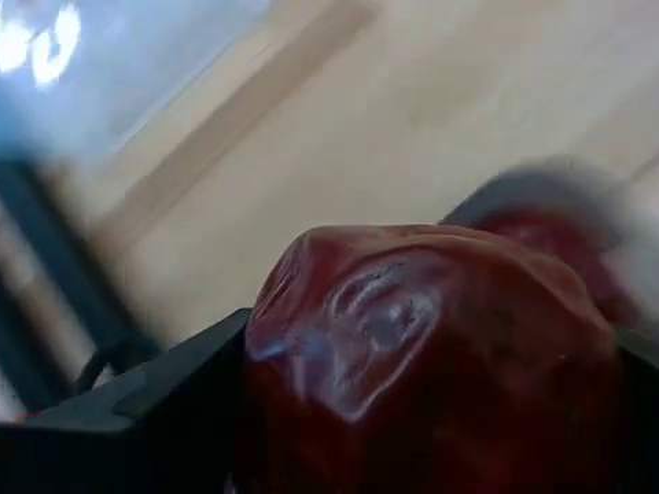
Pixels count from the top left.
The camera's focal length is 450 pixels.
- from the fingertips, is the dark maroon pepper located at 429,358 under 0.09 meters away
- yes
